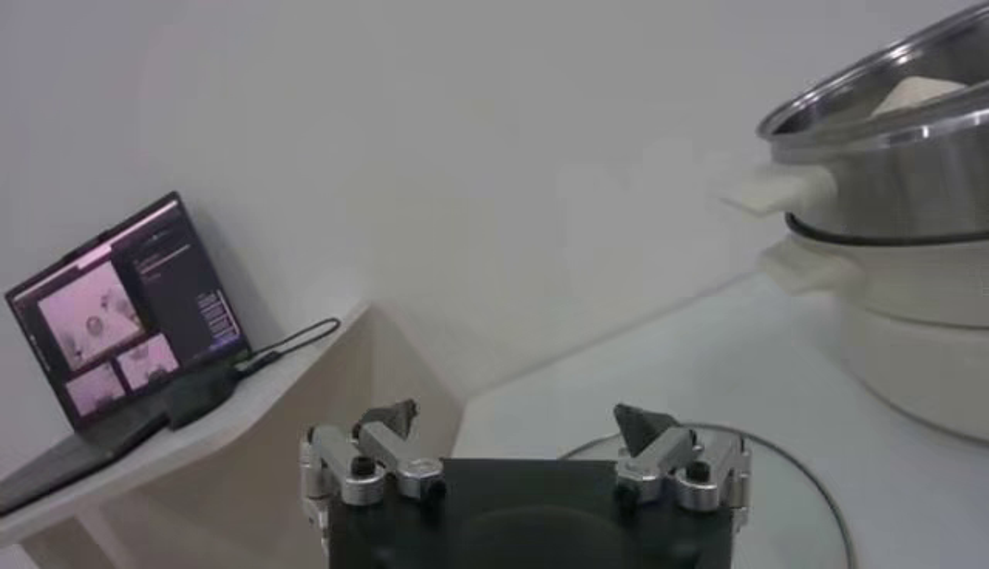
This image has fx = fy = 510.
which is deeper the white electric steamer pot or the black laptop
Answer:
the black laptop
